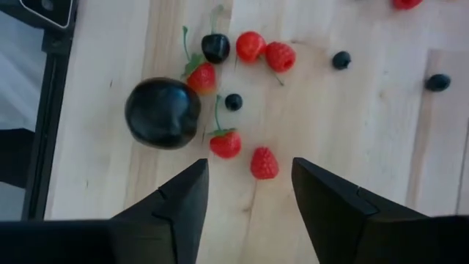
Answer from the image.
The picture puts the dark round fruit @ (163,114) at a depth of 16.8 cm.
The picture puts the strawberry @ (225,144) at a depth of 19.8 cm.
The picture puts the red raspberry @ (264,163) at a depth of 19.8 cm.
